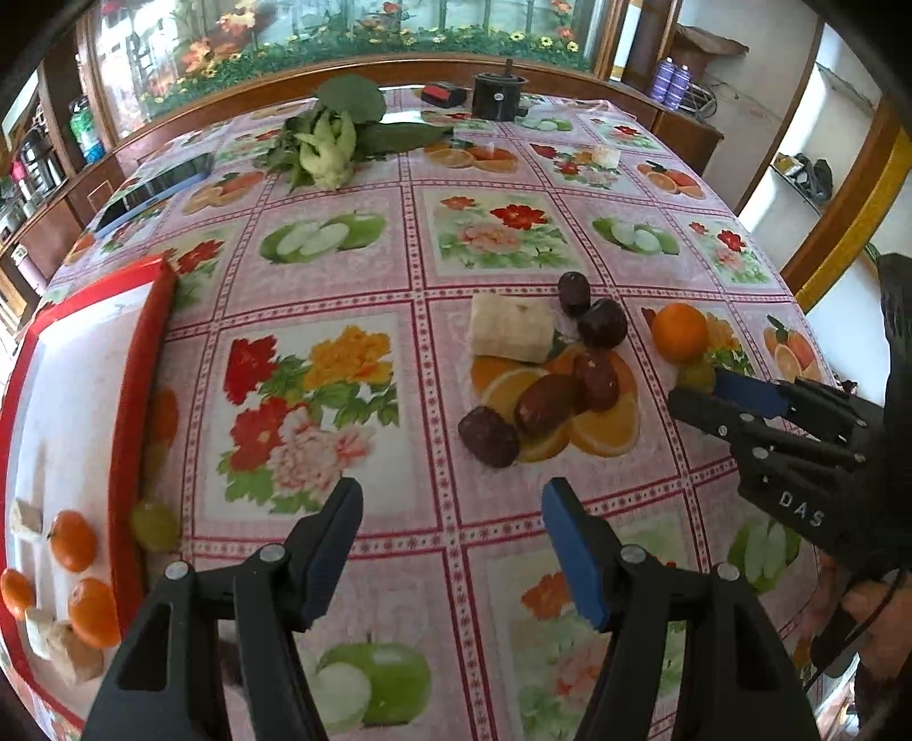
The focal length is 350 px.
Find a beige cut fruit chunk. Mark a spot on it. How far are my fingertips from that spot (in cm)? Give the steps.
Where the fingertips would meet: at (450, 483), depth ≈ 13.1 cm
Beige cut fruit chunk: at (514, 328), depth ≈ 14.7 cm
Forward = object depth − fingertip depth = 14.7 − 13.1 = 1.6 cm
Right of the fingertips ≈ 2.7 cm
Down from the fingertips ≈ -6.2 cm
Straight-line distance = √(forward² + right² + down²) = √(1.6² + 2.7² + (-6.2)²) = 6.9 cm
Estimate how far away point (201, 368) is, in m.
0.155
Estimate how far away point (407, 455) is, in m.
0.144
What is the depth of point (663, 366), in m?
0.177
